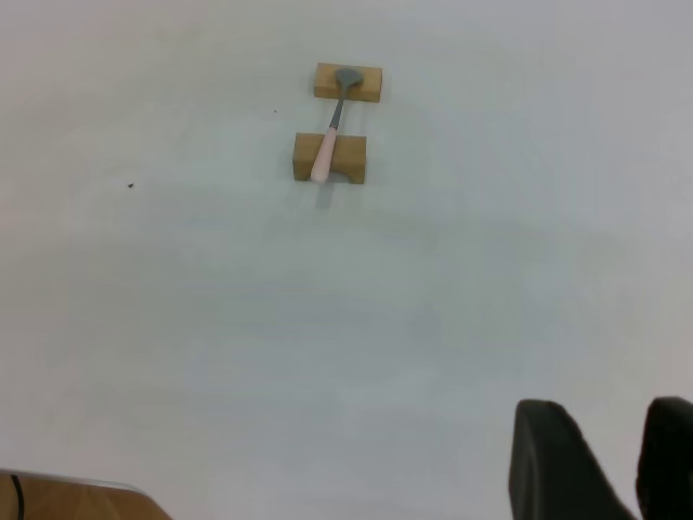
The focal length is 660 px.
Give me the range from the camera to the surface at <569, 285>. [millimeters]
It's roughly 511 millimeters from the lens.
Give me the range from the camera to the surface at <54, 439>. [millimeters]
It's roughly 452 millimeters from the lens.
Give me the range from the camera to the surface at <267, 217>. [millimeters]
It's roughly 539 millimeters from the lens.
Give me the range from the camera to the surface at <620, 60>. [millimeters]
It's roughly 623 millimeters from the lens.
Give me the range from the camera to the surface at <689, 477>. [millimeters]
It's roughly 113 millimeters from the lens.
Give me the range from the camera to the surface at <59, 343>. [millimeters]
It's roughly 485 millimeters from the lens.
